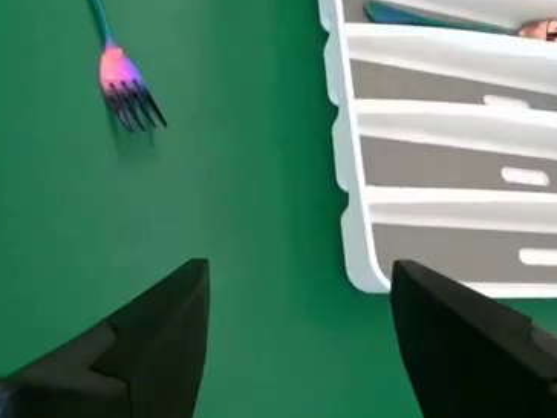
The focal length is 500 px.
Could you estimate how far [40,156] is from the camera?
24.6cm

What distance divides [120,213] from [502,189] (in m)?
0.254

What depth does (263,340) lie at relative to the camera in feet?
0.843

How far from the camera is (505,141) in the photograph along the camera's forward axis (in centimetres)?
35.4

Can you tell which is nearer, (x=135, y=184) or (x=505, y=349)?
(x=505, y=349)

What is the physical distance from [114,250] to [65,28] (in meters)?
0.134

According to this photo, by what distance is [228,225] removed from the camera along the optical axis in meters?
0.271

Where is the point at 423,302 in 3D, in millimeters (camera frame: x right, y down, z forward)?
(26, 17, 91)

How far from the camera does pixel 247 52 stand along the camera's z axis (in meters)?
0.314

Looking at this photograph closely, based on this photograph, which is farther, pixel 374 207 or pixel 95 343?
pixel 374 207

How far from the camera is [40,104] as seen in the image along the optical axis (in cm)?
25.5

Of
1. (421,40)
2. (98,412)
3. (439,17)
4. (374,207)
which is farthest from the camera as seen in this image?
(439,17)

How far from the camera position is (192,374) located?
3.45 inches

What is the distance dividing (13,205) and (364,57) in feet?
0.787

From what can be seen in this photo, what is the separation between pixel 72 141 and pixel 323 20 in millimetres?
179

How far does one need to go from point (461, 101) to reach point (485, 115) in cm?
3.2

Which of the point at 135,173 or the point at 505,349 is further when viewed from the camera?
the point at 135,173

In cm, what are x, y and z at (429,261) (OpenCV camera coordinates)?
(9.0, 3.1, 30.5)

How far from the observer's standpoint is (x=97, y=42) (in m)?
0.278

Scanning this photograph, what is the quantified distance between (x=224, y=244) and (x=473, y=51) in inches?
9.11

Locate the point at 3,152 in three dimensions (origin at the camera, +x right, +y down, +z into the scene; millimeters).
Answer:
(-138, -28, 240)

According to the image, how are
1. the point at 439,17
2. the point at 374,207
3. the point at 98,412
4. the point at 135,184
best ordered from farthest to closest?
1. the point at 439,17
2. the point at 374,207
3. the point at 135,184
4. the point at 98,412

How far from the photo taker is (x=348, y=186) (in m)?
0.274
